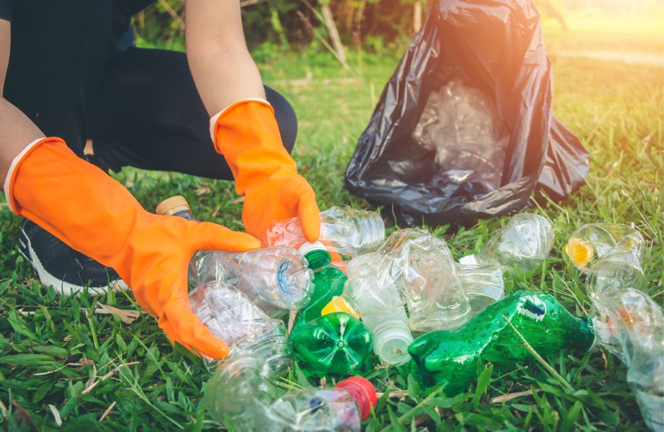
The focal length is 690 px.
<question>Calculate the distance from point (x=378, y=179) to the black sneaker seen at (x=64, y=263).</question>
<answer>463 mm.</answer>
<question>What's the camera depth reading for the green plastic bottle seen at (x=500, y=339)?</question>
<answer>678 mm.</answer>
<question>Give me the depth of the red bottle cap seen at (x=360, y=393).</question>
<answer>627 mm.</answer>
